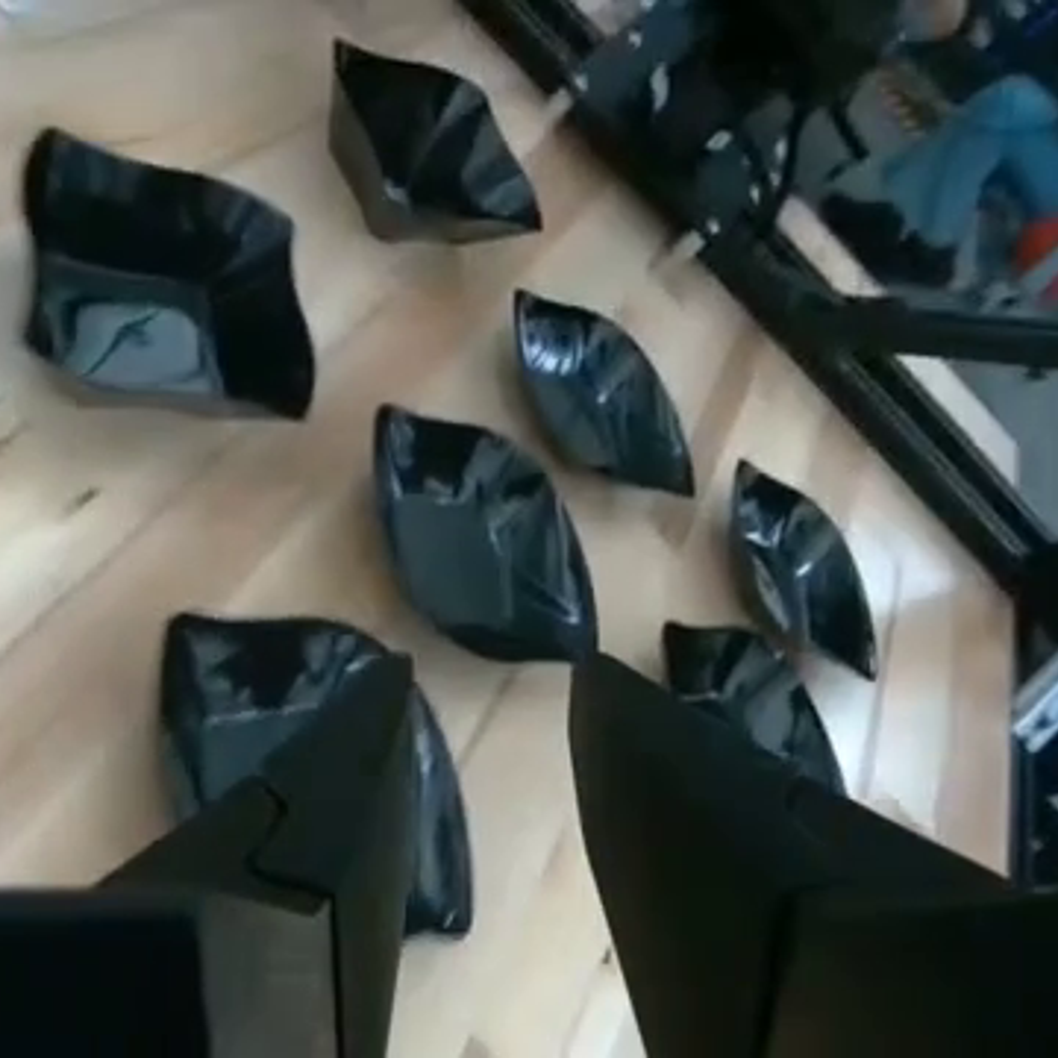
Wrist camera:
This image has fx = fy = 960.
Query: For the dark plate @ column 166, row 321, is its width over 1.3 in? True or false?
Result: True.
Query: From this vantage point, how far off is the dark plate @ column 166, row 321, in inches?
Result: About 11.2 in.
